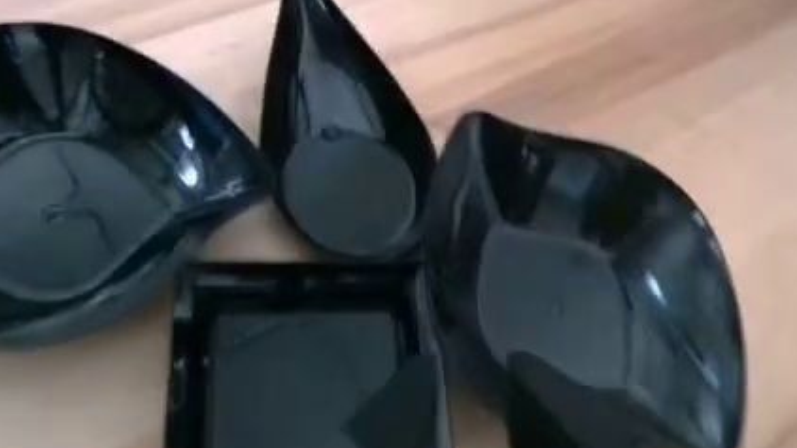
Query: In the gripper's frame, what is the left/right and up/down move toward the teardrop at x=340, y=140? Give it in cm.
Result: It's 3.4cm to the left and 3.2cm up in the gripper's frame.
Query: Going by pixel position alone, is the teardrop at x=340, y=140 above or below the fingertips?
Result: In the shot, the teardrop at x=340, y=140 is above the fingertips.
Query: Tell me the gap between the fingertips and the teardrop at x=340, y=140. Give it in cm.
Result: I'd put it at 10.0cm.
